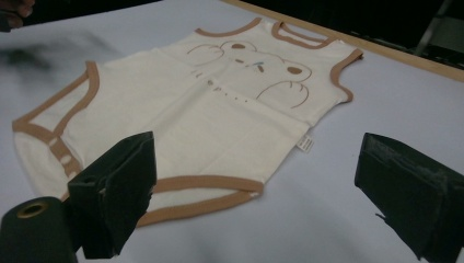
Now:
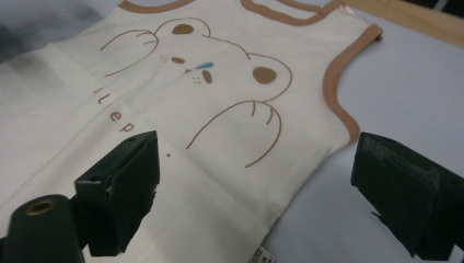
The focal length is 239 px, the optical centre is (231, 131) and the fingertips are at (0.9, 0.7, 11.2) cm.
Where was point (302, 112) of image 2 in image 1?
[319, 87]
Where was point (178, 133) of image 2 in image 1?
[249, 92]
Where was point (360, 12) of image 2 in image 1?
[348, 44]
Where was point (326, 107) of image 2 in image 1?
[333, 85]
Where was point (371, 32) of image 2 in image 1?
[356, 52]
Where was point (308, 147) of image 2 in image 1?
[325, 100]
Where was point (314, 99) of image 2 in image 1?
[326, 82]
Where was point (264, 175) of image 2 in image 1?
[301, 111]
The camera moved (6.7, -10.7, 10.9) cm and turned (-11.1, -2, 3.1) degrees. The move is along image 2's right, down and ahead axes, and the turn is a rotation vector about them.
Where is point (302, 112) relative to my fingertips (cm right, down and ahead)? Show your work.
Same point in image 1: (319, 87)
Lens distortion: small
Without the rotation = (319, 87) rotated by (11.1, 2, -3.1) degrees = (330, 30)
Disparity in y = 30 − 112 = -82 px
Pixels from centre = 30 − 131 = -101 px
Depth = (focal length × move down − pixels from centre × move ahead) / disparity = (239 × (-10.7) − (-101) × 10.9) / (-82) = (-2557.3 − (-1100.9)) / (-82) = -1456.4 / (-82) = 17.8 cm
Right of the camera = (x − centre x) × depth / focal length = (302 − 231) × 17.8 / 239 = 5.3 cm
Down from the camera = (y − centre y) × depth / focal length = (112 − 131) × 17.8 / 239 = -1.4 cm
From the fingertips = (right, down, depth) − fingertips = (5.3, -1.4, 17.8) − (0.9, 0.7, 11.2) = (4.4, -2.1, 6.6) cm
Would closing now pinch that exact spot? no
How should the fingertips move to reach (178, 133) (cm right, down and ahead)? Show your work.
Same point in image 1: (249, 92)
Lens distortion: small
Without the rotation = (249, 92) rotated by (11.1, 2, -3.1) degrees = (255, 41)
Disparity in y = 41 − 133 = -92 px
Pixels from centre = 41 − 131 = -90 px
Depth = (focal length × move down − pixels from centre × move ahead) / disparity = (239 × (-10.7) − (-90) × 10.9) / (-92) = (-2557.3 − (-981)) / (-92) = -1576.3 / (-92) = 17.1 cm
Right of the camera = (x − centre x) × depth / focal length = (178 − 231) × 17.1 / 239 = -3.8 cm
Down from the camera = (y − centre y) × depth / focal length = (133 − 131) × 17.1 / 239 = 0.1 cm
From the fingertips = (right, down, depth) − fingertips = (-3.8, 0.1, 17.1) − (0.9, 0.7, 11.2) = (-4.7, -0.6, 5.9) cm
Would closing now pinch that exact spot? no
